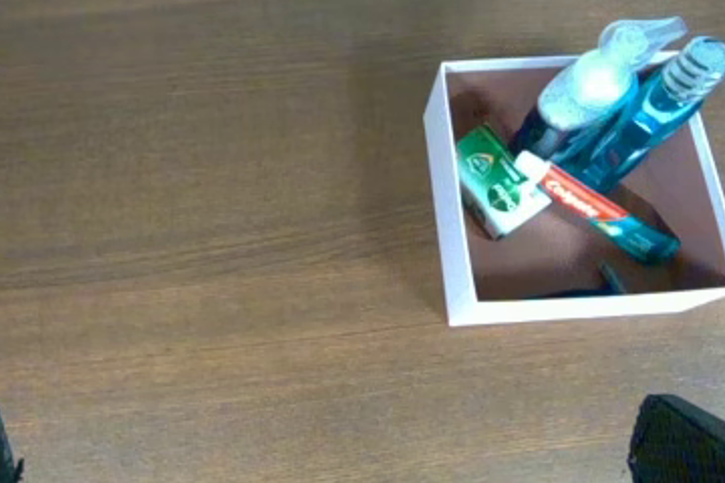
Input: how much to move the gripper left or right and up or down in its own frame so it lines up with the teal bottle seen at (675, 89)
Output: 22.8 cm right; 5.1 cm down
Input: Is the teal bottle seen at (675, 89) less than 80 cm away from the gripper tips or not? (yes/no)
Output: Yes
